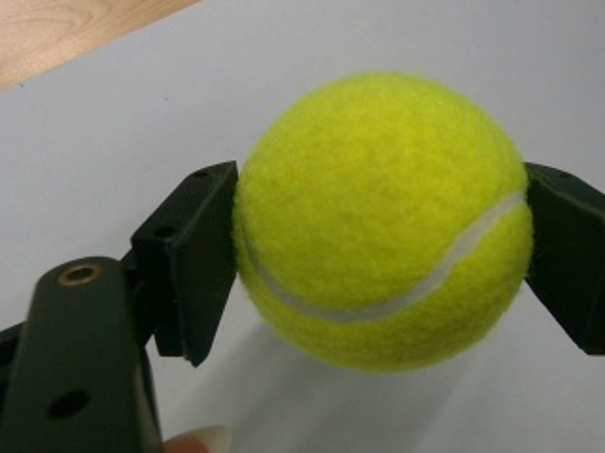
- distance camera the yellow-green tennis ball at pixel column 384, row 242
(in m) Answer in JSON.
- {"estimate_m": 0.061}
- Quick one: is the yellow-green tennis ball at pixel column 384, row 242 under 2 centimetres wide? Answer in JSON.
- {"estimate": false}
